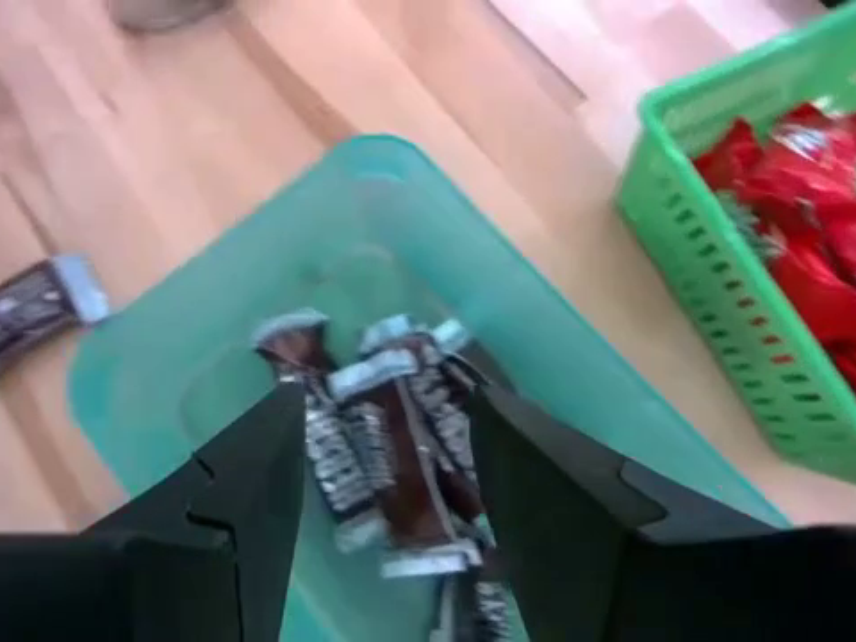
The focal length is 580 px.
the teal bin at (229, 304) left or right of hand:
Left
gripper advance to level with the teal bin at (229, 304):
11 centimeters
